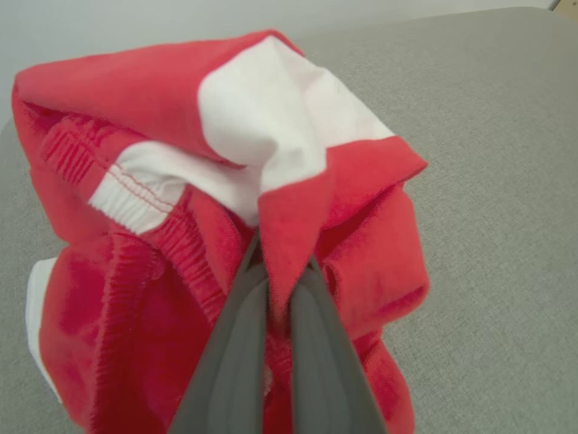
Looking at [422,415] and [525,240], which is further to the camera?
[525,240]

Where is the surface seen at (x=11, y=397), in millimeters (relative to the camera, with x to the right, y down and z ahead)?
(-131, 86, 125)

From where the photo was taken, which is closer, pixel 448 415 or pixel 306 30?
pixel 448 415

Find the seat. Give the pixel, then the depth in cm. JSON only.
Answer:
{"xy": [509, 211], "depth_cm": 25.0}

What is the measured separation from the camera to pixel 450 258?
0.22 m

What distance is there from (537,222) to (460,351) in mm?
135

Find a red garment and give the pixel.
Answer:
(148,121)

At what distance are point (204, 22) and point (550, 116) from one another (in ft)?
1.61

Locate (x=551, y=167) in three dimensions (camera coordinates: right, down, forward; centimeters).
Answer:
(23.8, -4.5, 28.6)

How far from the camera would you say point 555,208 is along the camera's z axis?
0.857ft

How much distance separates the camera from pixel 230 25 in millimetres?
505

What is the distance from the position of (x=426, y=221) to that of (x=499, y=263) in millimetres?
57

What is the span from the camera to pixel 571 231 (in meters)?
0.25

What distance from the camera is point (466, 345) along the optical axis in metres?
0.19

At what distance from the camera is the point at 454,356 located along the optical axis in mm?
187

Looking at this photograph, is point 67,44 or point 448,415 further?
point 67,44

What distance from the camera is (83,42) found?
1.380 feet

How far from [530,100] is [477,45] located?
10.4 cm

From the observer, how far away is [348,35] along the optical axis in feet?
1.15
